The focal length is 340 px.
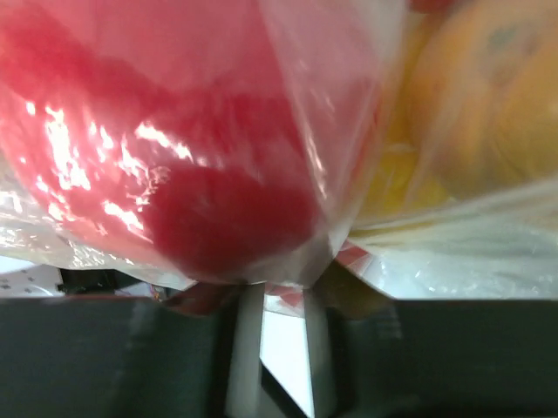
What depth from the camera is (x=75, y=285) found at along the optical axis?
650mm

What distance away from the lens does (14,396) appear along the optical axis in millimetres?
30

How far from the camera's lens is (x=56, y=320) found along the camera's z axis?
1.35 inches

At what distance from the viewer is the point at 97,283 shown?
667mm

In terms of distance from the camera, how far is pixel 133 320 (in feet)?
0.11

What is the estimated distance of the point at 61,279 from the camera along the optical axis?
648 mm
